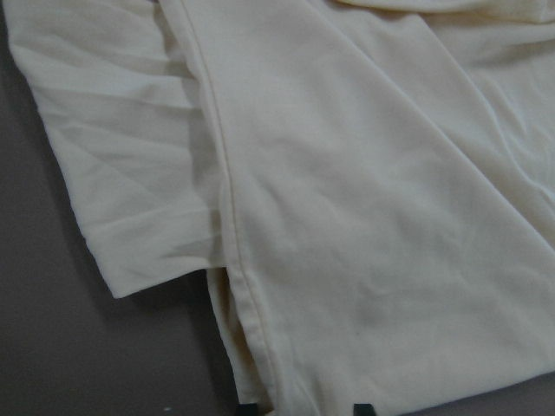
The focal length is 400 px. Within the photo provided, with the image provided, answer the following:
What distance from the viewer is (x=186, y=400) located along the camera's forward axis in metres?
0.154

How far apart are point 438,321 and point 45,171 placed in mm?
179

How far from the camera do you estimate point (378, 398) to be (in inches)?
6.55

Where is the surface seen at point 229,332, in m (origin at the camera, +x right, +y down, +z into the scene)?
(-0.019, 0.048, 0.159)

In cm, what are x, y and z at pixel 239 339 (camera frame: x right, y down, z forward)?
(-1.5, 5.1, 15.9)

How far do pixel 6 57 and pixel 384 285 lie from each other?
18.3cm

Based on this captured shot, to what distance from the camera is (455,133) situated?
0.206m

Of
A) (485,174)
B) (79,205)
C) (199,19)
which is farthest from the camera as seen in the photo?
(485,174)

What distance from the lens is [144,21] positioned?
168 millimetres

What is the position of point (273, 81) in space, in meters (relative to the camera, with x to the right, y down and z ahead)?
(-0.002, -0.058, 0.181)

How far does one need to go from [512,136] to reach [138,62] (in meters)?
0.190

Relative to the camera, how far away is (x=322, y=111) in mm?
183

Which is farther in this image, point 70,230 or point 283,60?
point 283,60

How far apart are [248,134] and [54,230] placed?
8.4 centimetres

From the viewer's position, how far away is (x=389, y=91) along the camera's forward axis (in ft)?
0.643

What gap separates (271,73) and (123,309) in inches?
4.65

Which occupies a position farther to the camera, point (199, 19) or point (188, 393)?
point (199, 19)

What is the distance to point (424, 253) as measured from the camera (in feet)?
0.607

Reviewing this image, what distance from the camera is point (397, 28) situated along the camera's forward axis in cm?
20.9

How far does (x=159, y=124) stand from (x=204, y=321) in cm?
8.1

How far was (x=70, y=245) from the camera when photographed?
15.4 centimetres

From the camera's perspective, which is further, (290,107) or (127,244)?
(290,107)

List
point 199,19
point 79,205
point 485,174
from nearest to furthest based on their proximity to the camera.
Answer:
1. point 79,205
2. point 199,19
3. point 485,174
